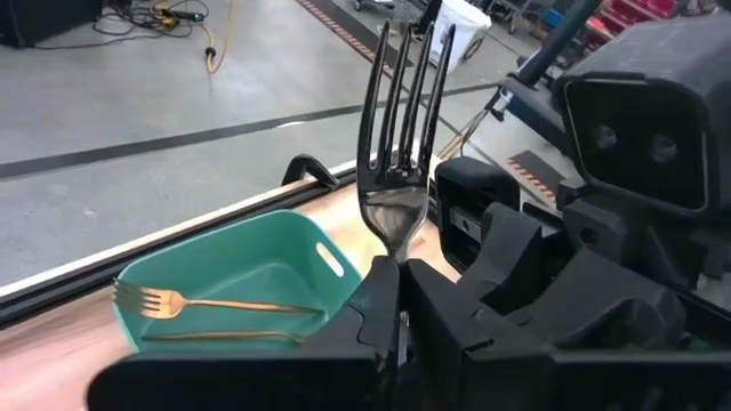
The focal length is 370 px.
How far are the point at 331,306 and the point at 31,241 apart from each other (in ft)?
4.405

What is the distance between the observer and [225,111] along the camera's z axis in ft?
7.019

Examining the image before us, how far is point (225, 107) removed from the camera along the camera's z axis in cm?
215.7

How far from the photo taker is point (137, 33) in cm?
233.6

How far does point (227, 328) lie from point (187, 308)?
0.148 feet

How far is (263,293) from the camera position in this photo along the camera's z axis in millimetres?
422

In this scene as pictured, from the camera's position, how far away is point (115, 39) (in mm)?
2198

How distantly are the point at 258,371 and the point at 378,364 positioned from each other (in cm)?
1.1

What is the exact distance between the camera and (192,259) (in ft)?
1.174

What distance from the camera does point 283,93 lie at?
2.547 meters

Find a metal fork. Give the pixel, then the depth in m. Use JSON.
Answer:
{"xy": [395, 209], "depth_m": 0.110}

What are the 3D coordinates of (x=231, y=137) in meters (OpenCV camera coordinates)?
(-0.740, -0.389, 1.990)

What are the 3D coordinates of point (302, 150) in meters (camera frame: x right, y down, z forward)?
(-0.387, -0.346, 2.156)

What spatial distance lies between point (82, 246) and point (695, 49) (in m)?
1.609

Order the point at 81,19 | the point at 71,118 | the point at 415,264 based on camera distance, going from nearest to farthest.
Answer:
the point at 415,264 → the point at 71,118 → the point at 81,19

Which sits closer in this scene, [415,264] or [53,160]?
[415,264]

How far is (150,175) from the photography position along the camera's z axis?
1604mm

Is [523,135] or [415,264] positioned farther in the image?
[523,135]

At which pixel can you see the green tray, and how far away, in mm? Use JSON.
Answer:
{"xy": [229, 280], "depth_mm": 412}

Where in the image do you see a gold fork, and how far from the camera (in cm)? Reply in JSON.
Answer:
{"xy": [211, 303], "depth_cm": 34.3}
